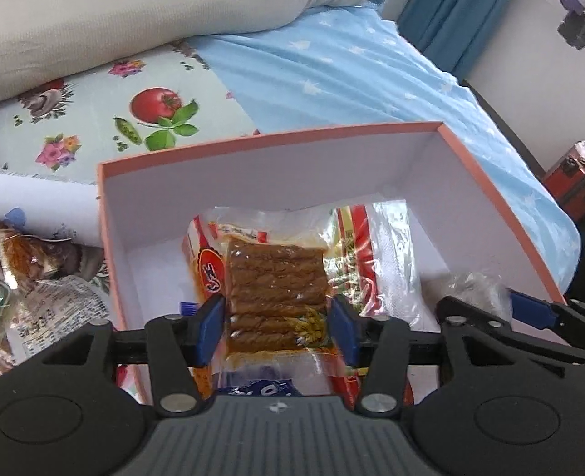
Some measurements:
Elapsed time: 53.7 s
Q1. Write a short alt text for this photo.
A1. A black gripper reaches over an open box holding several packets on a patterned cloth.

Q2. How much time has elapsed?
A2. The elapsed time is 53.7 seconds.

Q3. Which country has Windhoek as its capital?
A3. Namibia

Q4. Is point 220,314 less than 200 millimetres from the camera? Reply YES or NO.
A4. YES.

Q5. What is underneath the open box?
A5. A patterned cloth

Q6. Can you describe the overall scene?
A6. A black gripper is positioned over a pale box with a pinkish rim, and a brown packet sits between its fingers. Other colourful packets are in the box and to its left. The cloth around it has printed fruit and flowers and a light blue area.

